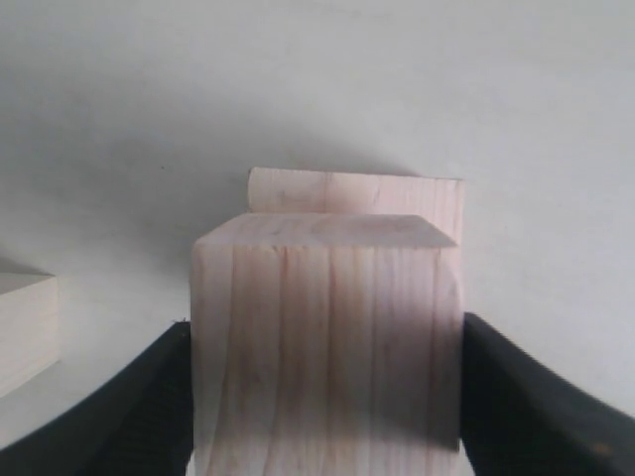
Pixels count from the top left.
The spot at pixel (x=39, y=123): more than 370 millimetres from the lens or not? no
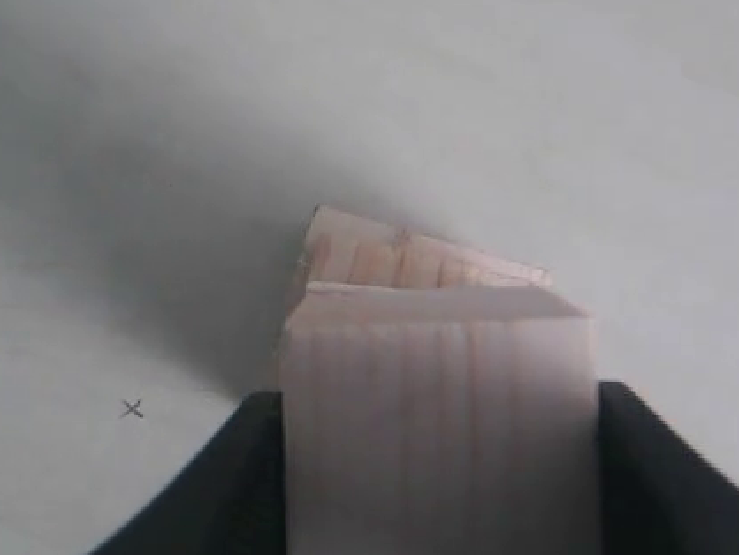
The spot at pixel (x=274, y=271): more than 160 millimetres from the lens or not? yes
